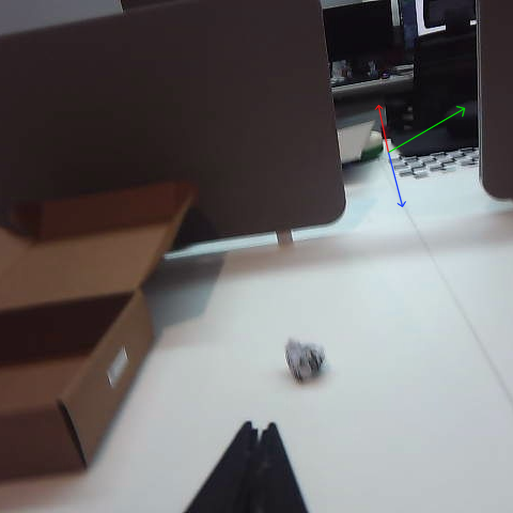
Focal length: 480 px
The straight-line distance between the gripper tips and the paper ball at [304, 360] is 337mm.
